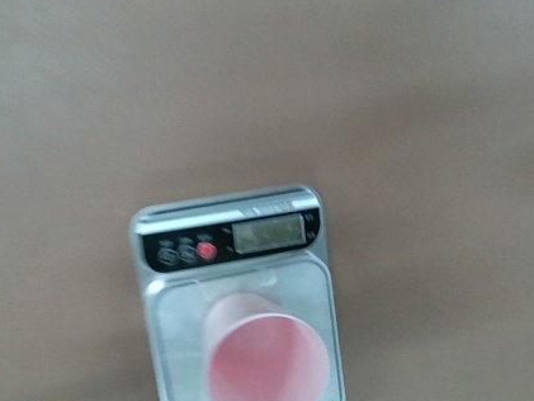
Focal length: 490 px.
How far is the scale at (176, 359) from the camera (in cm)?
35.7
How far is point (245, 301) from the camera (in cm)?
32.7
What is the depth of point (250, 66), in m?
0.353
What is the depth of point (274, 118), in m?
0.363
